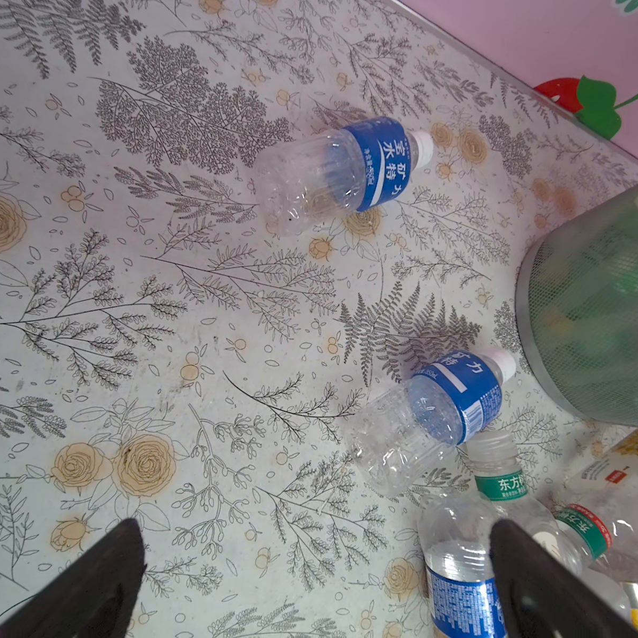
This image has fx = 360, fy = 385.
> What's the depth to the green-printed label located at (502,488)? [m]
0.301 meters
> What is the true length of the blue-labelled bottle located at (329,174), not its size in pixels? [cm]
16.4 centimeters
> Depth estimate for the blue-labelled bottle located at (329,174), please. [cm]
26.0 centimeters
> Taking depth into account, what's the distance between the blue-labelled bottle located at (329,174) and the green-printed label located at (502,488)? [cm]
27.6 centimeters
